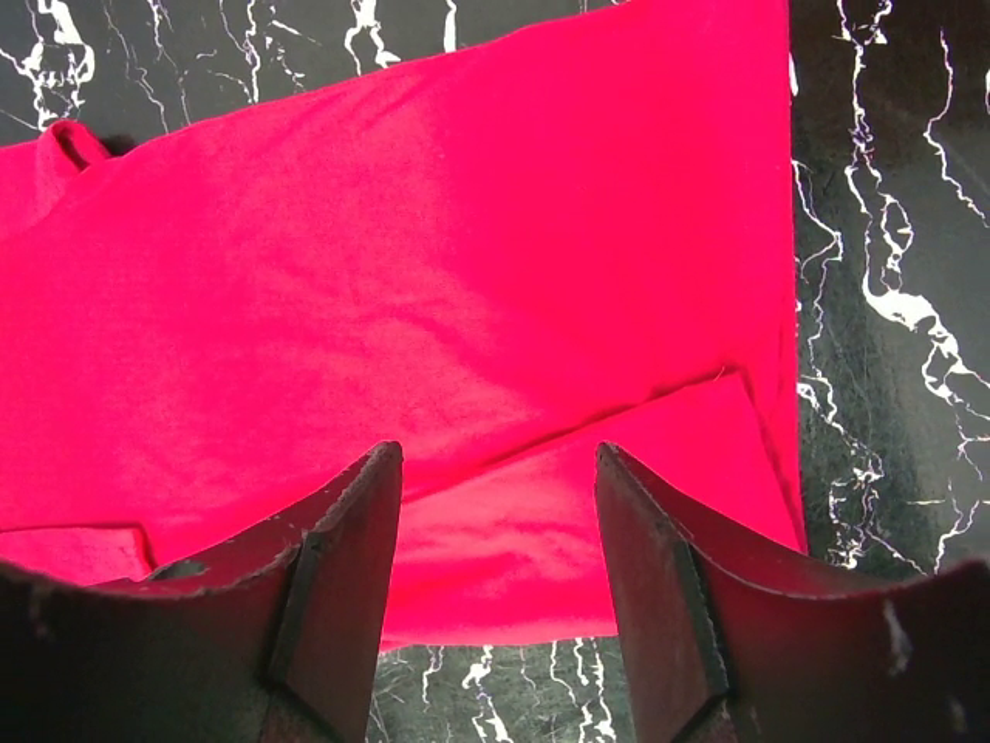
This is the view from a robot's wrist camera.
(1) Is the red cloth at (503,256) at a distance of less than 10 centimetres from the tips of the gripper fingers? Answer yes or no.
Solution: no
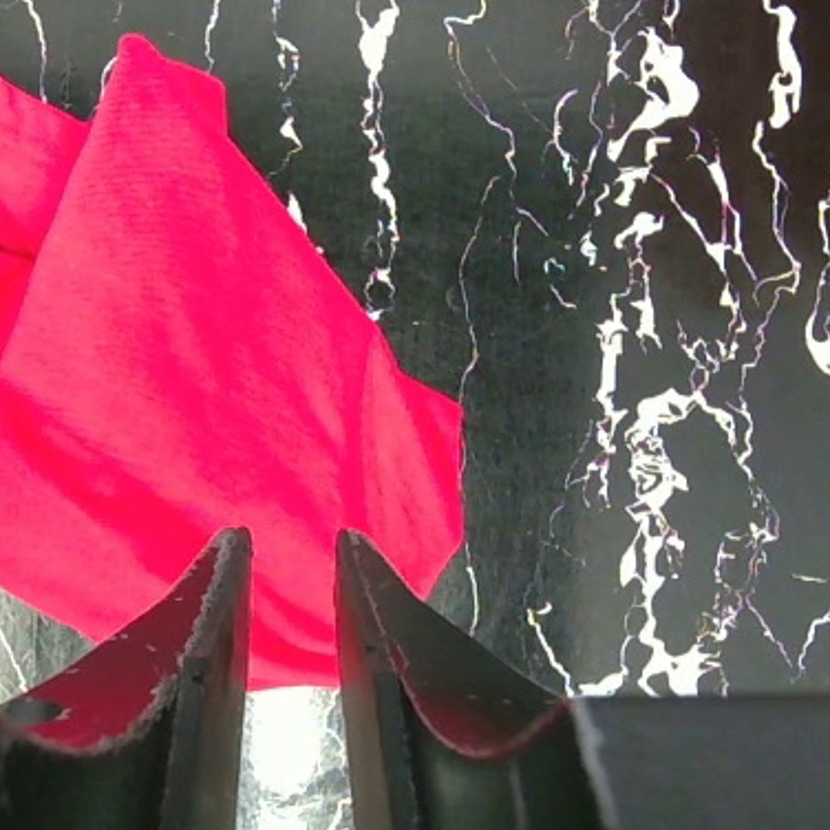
(2) Is the red cloth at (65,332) at a distance of less than 48 centimetres from the tips of the gripper fingers? Answer yes or no.
Solution: yes
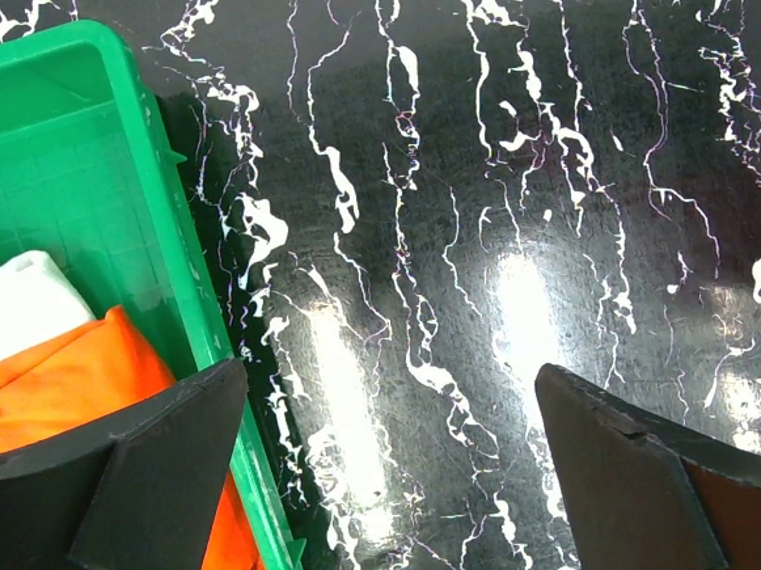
(3) Is the green bin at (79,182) at a distance of less than 11 centimetres from the tips of the gripper fingers? Answer yes or no.
Solution: no
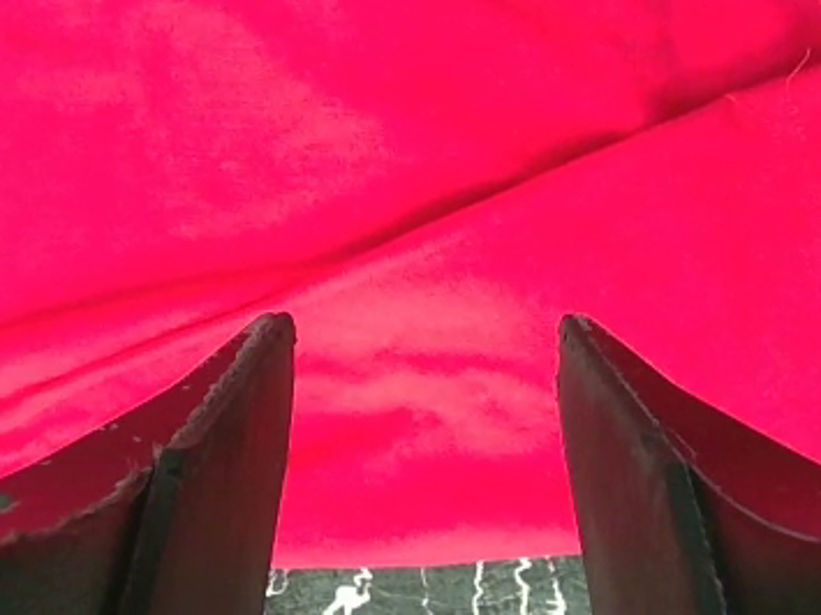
(4) Is the red cloth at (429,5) at a distance of less than 30 centimetres from the tips of the gripper fingers? Answer yes or no.
Solution: yes
